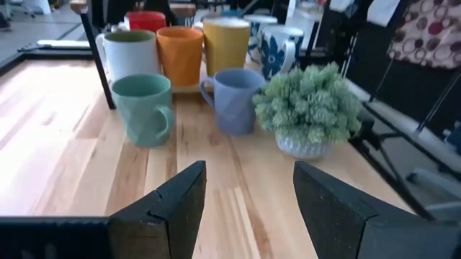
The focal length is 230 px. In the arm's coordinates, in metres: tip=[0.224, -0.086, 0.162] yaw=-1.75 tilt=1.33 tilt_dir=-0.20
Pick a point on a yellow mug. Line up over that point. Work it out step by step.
Yellow mug: at (226, 29)
Spot straight below the gripper: below the image
Gap right in the image ≈ -0.019 m
Gap up in the image ≈ 0.375 m
Image right, in the arm's axes = (cos(yaw), sin(yaw)) = (cos(-1.75), sin(-1.75)) = (-0.178, -0.984)
Image up, in the arm's axes = (-sin(yaw), cos(yaw)) = (0.984, -0.178)
Move = gap right × image right + gap up × image up = -0.019 × (-0.178, -0.984) + 0.375 × (0.984, -0.178) = (0.372, -0.048) m
Goal = tip + move = (0.224, -0.086) + (0.372, -0.048) = (0.596, -0.134) m
Distance to move = √(0.372² + (-0.048)²) = 0.375 m
Lined up before the move (within 0.02 m)? 0.375 ≥ 0.02, so no
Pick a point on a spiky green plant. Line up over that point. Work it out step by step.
Spiky green plant: at (307, 106)
Spot straight below the gripper: below the image
Gap right in the image ≈ 0.095 m
Gap up in the image ≈ 0.195 m
Image right, in the arm's axes = (cos(yaw), sin(yaw)) = (cos(-1.75), sin(-1.75)) = (-0.178, -0.984)
Image up, in the arm's axes = (-sin(yaw), cos(yaw)) = (0.984, -0.178)
Move = gap right × image right + gap up × image up = 0.095 × (-0.178, -0.984) + 0.195 × (0.984, -0.178) = (0.175, -0.128) m
Goal = tip + move = (0.224, -0.086) + (0.175, -0.128) = (0.399, -0.214) m
Distance to move = √(0.175² + (-0.128)²) = 0.217 m
Lined up before the move (within 0.02 m)? 0.217 ≥ 0.02, so no
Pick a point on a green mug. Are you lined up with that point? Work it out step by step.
Green mug: at (141, 91)
Spot straight below the gripper: below the image
Gap right in the image ≈ -0.159 m
Gap up in the image ≈ 0.289 m
Image right, in the arm's axes = (cos(yaw), sin(yaw)) = (cos(-1.75), sin(-1.75)) = (-0.178, -0.984)
Image up, in the arm's axes = (-sin(yaw), cos(yaw)) = (0.984, -0.178)
Move = gap right × image right + gap up × image up = -0.159 × (-0.178, -0.984) + 0.289 × (0.984, -0.178) = (0.313, 0.105) m
Goal = tip + move = (0.224, -0.086) + (0.313, 0.105) = (0.537, 0.019) m
Distance to move = √(0.313² + 0.105²) = 0.330 m
Lined up (within 0.02 m)? 0.330 ≥ 0.02, so no
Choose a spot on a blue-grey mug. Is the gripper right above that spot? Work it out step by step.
Blue-grey mug: at (233, 80)
Spot straight below the gripper: below the image
Gap right in the image ≈ -0.003 m
Gap up in the image ≈ 0.337 m
Image right, in the arm's axes = (cos(yaw), sin(yaw)) = (cos(-1.75), sin(-1.75)) = (-0.178, -0.984)
Image up, in the arm's axes = (-sin(yaw), cos(yaw)) = (0.984, -0.178)
Move = gap right × image right + gap up × image up = -0.003 × (-0.178, -0.984) + 0.337 × (0.984, -0.178) = (0.332, -0.057) m
Goal = tip + move = (0.224, -0.086) + (0.332, -0.057) = (0.556, -0.143) m
Distance to move = √(0.332² + (-0.057)²) = 0.337 m
Lined up (within 0.02 m)? 0.337 ≥ 0.02, so no
